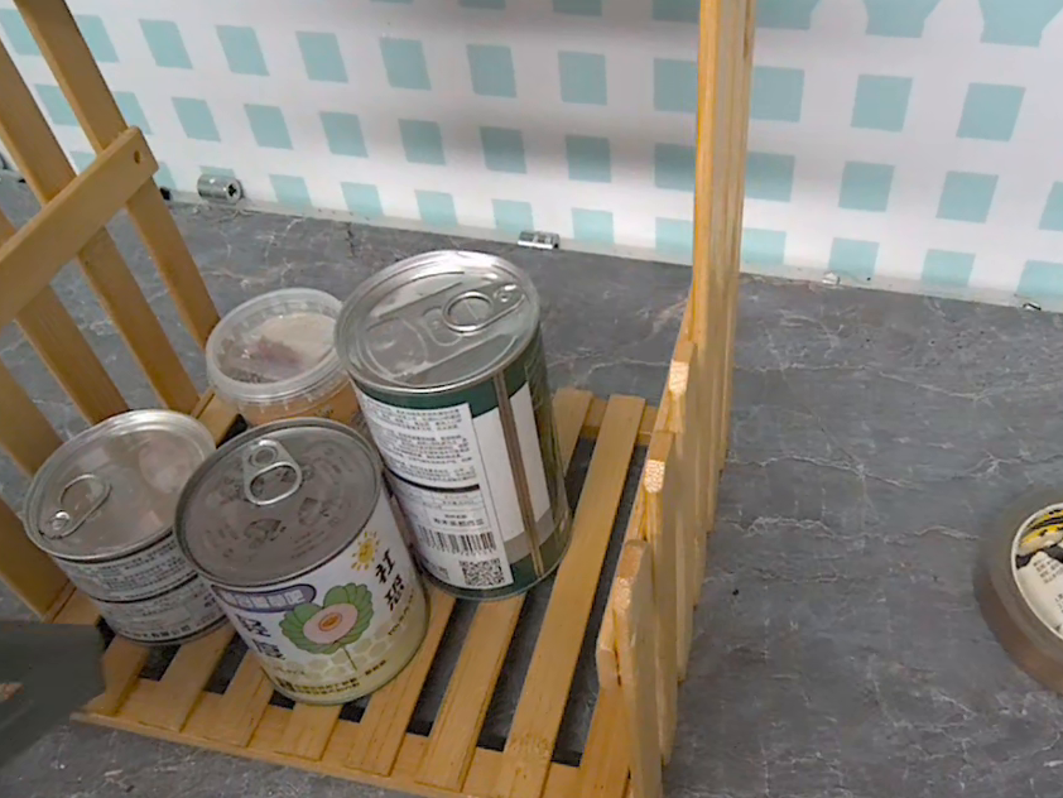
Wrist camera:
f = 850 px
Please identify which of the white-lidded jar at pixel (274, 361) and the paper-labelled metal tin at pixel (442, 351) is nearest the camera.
paper-labelled metal tin

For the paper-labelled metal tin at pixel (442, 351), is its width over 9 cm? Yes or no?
No.

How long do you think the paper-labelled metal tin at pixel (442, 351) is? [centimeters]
13.9

